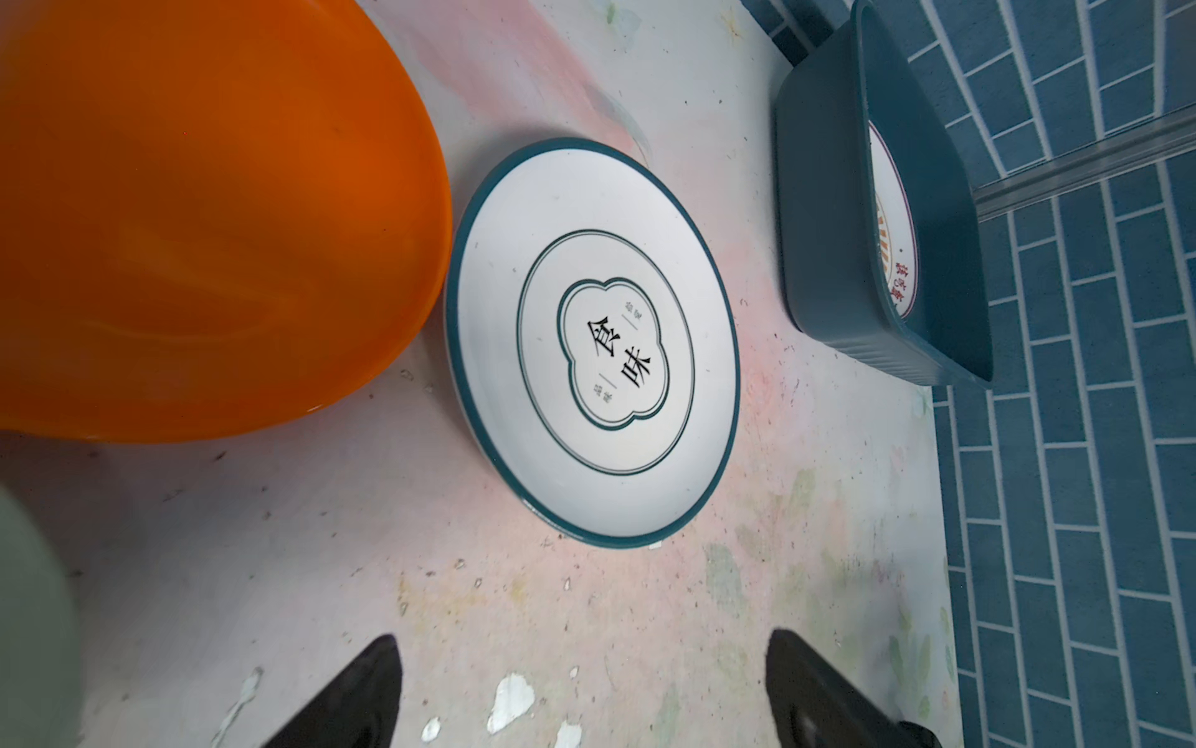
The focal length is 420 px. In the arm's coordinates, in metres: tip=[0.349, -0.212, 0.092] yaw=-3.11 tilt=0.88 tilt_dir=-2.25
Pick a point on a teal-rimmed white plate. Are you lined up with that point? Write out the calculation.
Teal-rimmed white plate: pixel (592, 343)
Going straight down, the gripper lands at: (442, 584)
Gap right in the picture ≈ 0.068 m
Gap up in the picture ≈ 0.098 m
Picture right, in the arm's axes = (cos(yaw), sin(yaw)) = (cos(-3.11), sin(-3.11)) = (-1.000, -0.032)
Picture up, in the arm's axes = (-sin(yaw), cos(yaw)) = (0.032, -1.000)
Move = gap right × picture right + gap up × picture up = 0.068 × (-1.000, -0.032) + 0.098 × (0.032, -1.000) = (-0.065, -0.100) m
Goal = tip + move = (0.349, -0.212) + (-0.065, -0.100) = (0.284, -0.312) m
Length of the move = √((-0.065)² + (-0.100)²) = 0.119 m
Lined up (within 0.02 m)? 0.119 ≥ 0.02, so no
